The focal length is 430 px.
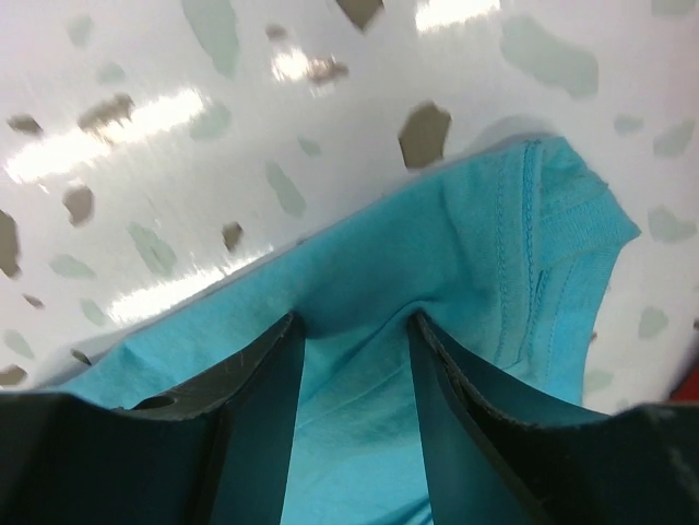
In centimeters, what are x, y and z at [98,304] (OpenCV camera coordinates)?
(-9.2, 1.2, 15.1)

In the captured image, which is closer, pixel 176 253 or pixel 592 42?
pixel 592 42

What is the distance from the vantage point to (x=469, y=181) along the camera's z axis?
0.420 ft

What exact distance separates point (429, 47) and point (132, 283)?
4.75 inches

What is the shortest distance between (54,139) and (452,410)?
0.133m

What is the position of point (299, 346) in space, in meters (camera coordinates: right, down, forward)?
(-0.019, 0.024, 0.137)

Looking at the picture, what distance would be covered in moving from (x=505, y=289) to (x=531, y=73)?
0.212ft

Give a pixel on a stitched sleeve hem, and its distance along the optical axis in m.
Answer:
(535,251), 0.135 m

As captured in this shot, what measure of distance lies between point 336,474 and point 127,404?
8.8 cm

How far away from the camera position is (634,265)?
0.469ft

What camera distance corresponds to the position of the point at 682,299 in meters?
0.149

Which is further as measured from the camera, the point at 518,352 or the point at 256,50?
the point at 518,352

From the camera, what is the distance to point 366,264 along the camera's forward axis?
13.9cm

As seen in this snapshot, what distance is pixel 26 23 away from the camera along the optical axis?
11.2 centimetres

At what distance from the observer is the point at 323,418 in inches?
6.51

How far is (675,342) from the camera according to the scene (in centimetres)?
15.8

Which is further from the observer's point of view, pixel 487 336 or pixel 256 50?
pixel 487 336

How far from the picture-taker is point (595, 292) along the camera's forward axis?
144 millimetres
